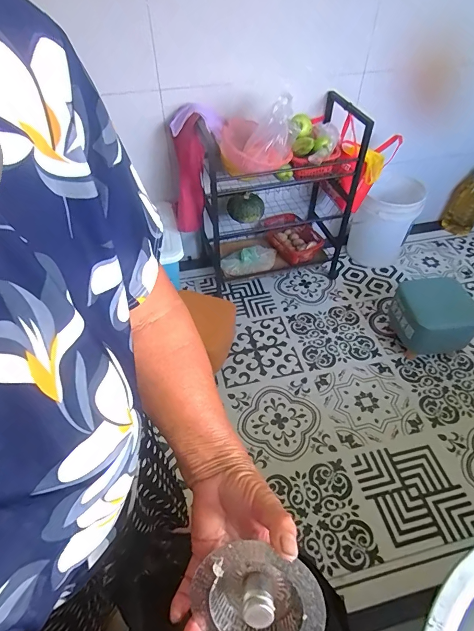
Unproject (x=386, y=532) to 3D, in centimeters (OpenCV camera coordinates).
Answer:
(44.9, 65.1, 111.5)

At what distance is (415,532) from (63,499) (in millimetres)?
1207

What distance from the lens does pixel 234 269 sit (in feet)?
5.726

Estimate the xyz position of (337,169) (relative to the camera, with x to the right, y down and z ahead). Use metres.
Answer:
(0.398, -0.579, 1.474)

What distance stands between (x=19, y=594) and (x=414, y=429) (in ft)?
4.438

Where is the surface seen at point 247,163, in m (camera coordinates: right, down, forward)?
(0.038, -0.534, 1.304)

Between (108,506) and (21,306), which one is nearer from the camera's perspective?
(21,306)

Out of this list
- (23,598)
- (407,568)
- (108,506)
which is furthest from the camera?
(407,568)

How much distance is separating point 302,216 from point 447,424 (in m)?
1.039

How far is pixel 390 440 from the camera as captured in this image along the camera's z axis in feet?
4.248

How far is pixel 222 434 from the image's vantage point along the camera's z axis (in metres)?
0.372

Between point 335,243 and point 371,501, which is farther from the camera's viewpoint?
point 335,243

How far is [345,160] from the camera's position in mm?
1418

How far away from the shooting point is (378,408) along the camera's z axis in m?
1.383

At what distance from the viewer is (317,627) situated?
0.934 ft

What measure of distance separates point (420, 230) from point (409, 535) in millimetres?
1578

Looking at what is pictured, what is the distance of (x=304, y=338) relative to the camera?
5.282ft

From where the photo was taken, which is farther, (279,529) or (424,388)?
(424,388)

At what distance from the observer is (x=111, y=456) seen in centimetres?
26.3

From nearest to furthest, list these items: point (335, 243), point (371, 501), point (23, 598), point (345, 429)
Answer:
point (23, 598)
point (371, 501)
point (345, 429)
point (335, 243)

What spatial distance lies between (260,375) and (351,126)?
41.24 inches

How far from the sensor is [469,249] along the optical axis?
1940 mm

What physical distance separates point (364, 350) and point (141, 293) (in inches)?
54.92
